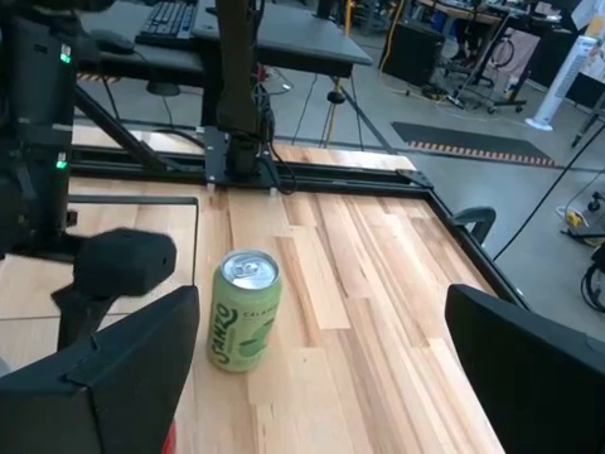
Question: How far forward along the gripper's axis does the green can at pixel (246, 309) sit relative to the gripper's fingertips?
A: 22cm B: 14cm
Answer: A

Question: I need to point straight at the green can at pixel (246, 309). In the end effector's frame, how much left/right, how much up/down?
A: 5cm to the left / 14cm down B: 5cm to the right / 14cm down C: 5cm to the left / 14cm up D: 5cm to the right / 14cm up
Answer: A

